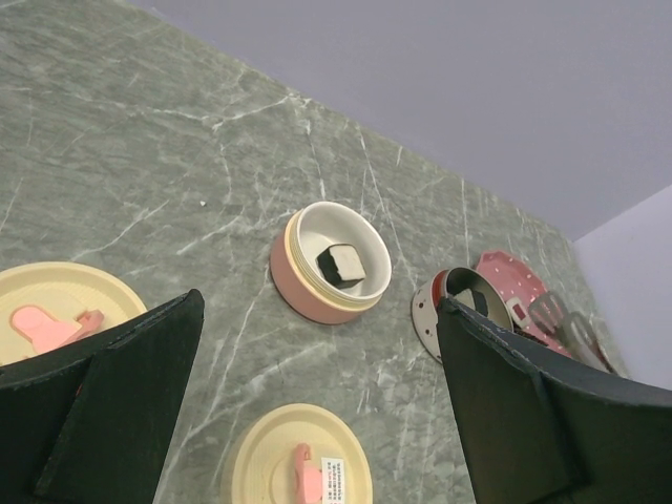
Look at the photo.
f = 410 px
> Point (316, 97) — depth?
623 mm
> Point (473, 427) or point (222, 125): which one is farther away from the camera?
Point (222, 125)
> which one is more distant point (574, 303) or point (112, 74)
Point (574, 303)
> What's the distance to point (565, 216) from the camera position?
879 mm
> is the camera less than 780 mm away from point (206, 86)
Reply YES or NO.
YES
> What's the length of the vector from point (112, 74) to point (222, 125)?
119 mm
